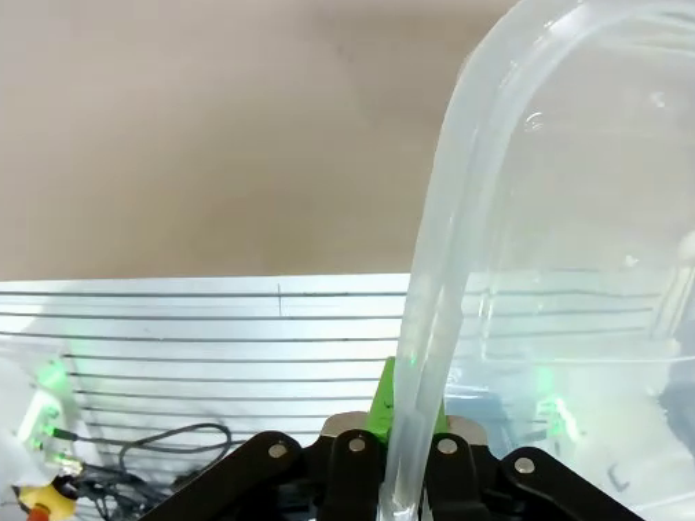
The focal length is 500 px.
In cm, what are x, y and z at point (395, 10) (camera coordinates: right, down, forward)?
(2.8, -15.3, 27.8)

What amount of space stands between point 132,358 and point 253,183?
0.357 meters

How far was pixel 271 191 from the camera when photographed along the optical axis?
331 mm

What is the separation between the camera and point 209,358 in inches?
22.51

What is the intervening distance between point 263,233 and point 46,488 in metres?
0.629

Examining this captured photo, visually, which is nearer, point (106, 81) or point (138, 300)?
point (106, 81)

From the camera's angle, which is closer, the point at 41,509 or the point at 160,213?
the point at 160,213

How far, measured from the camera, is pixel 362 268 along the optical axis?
0.360 m

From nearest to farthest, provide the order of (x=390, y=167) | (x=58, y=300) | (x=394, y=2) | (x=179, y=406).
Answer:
(x=394, y=2), (x=390, y=167), (x=58, y=300), (x=179, y=406)

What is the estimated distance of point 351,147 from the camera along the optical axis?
12.55 inches

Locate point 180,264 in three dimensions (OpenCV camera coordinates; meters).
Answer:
(-0.122, 0.003, 0.353)

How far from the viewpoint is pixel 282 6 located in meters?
0.274

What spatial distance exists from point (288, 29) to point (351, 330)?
0.359m

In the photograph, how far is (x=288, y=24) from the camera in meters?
0.280

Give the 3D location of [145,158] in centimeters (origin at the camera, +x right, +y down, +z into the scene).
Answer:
(-13.7, -6.9, 31.5)

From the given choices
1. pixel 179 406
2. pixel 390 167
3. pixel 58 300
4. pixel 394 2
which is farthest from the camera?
pixel 179 406

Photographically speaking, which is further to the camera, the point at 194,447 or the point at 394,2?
the point at 194,447

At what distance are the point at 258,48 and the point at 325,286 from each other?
0.296 meters

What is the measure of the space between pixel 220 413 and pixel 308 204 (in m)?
0.388

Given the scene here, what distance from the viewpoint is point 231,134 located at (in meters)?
0.311

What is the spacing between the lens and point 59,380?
1.866 ft

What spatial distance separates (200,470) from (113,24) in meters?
0.588

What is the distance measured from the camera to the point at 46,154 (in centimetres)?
30.8
